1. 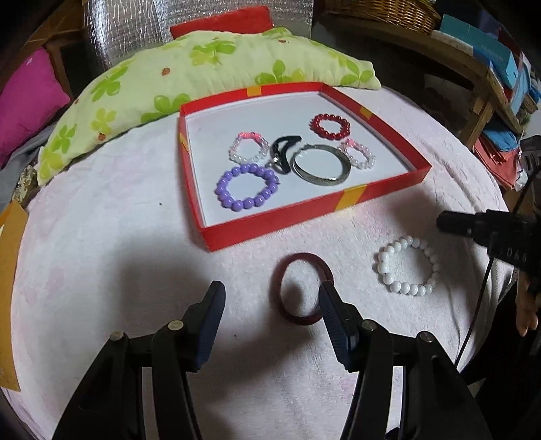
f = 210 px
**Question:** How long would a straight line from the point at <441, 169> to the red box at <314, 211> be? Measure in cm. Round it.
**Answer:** Straight line: 27 cm.

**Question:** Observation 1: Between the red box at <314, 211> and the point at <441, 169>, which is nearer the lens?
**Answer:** The red box at <314, 211> is the nearer one.

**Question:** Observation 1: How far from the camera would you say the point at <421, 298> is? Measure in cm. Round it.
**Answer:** About 14 cm.

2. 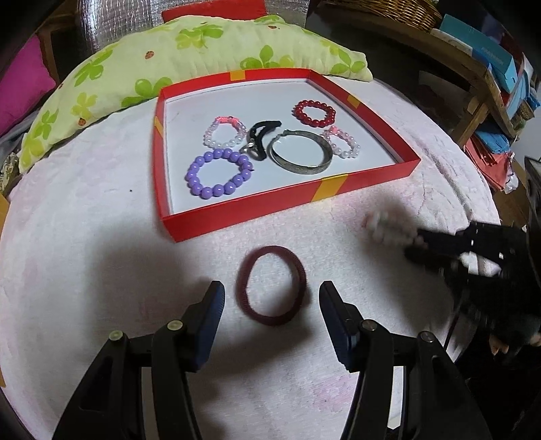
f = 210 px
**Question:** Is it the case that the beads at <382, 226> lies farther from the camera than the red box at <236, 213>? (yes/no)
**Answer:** Yes

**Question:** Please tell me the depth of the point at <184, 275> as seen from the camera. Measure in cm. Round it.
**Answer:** Roughly 13 cm.

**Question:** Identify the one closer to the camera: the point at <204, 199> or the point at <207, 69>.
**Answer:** The point at <204, 199> is in front.

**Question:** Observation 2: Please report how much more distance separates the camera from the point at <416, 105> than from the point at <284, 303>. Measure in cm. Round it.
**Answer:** The point at <416, 105> sits 47 cm further back.

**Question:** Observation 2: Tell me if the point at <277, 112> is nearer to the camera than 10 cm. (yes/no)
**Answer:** No

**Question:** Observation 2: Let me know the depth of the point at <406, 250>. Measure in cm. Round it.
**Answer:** 15 cm, roughly.

